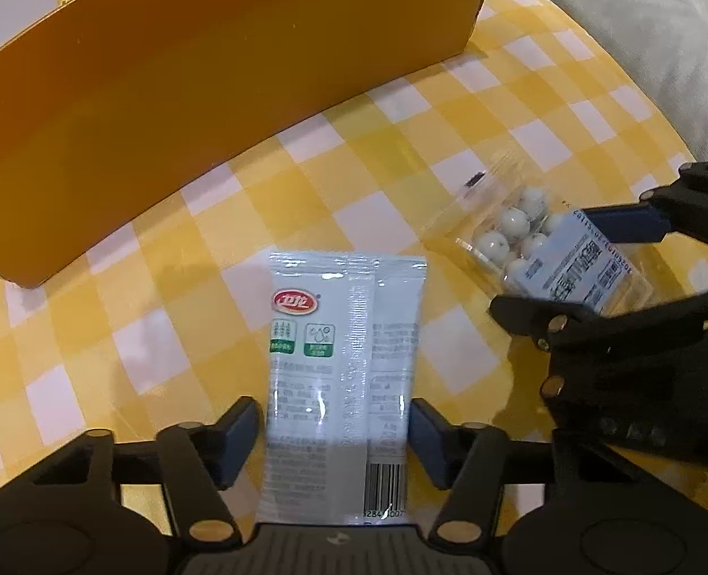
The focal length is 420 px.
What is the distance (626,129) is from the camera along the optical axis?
22.5 centimetres

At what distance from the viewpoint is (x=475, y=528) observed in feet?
0.20

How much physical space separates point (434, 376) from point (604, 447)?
0.291 ft

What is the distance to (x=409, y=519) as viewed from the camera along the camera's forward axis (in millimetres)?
143

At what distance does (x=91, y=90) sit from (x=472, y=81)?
0.20 m

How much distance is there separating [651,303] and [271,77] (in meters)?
0.22

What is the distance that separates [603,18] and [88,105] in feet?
1.76

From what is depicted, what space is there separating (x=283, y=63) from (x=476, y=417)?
17.0 centimetres

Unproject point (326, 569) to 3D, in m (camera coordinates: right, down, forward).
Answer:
(-0.004, 0.040, 0.051)

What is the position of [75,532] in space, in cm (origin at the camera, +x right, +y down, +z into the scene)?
(-4.5, 3.9, 4.8)

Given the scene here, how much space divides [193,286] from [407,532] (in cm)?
14.4

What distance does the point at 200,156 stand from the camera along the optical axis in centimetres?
18.0

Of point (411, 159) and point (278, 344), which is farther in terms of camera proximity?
point (411, 159)

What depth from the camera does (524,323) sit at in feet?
0.49

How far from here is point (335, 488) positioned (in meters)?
0.14

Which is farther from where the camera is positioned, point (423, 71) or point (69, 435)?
point (423, 71)

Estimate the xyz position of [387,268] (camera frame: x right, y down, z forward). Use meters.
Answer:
(0.013, -0.007, 0.162)

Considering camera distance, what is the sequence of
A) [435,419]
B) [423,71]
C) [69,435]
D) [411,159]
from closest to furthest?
[435,419], [69,435], [411,159], [423,71]

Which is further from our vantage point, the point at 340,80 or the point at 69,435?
the point at 340,80

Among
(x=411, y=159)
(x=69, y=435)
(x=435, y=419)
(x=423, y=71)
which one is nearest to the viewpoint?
(x=435, y=419)

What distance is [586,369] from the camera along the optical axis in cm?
10.7

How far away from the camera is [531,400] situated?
165mm

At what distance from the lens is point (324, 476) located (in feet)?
0.46
